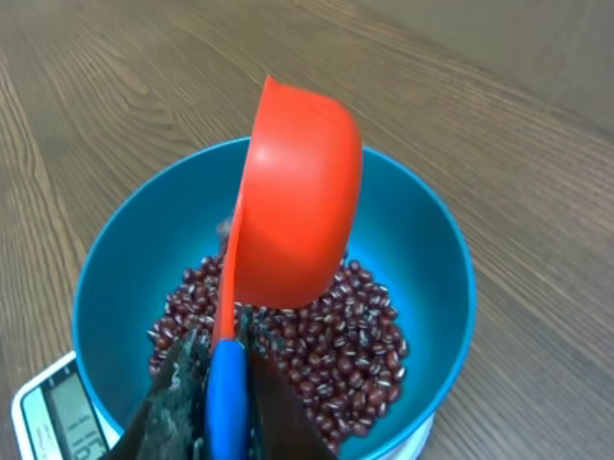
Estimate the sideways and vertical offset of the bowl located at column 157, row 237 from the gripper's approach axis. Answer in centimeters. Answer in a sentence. Aligning the claw with the bowl located at column 157, row 237 in the gripper's own frame takes 4.4 cm to the left and 6.8 cm down.
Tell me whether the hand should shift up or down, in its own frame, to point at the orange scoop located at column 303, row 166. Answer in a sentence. To aim directly at the orange scoop located at column 303, row 166, the end effector must shift, in its own frame, up.
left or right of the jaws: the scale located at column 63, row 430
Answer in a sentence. To grasp the scale located at column 63, row 430, the jaws have to slide left.
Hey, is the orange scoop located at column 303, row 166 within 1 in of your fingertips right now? No
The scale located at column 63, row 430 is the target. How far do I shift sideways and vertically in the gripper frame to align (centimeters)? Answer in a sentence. Aligning the claw with the scale located at column 63, row 430 in the gripper frame takes 9.4 cm to the left and 16.0 cm down.
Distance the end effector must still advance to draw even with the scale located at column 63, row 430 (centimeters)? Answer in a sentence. For the fingertips to be even with the scale located at column 63, row 430, the arm must advance 11.4 cm.
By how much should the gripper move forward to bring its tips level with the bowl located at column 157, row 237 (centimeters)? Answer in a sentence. The forward distance from the fingertips along the tool axis to the bowl located at column 157, row 237 is 16.3 cm.
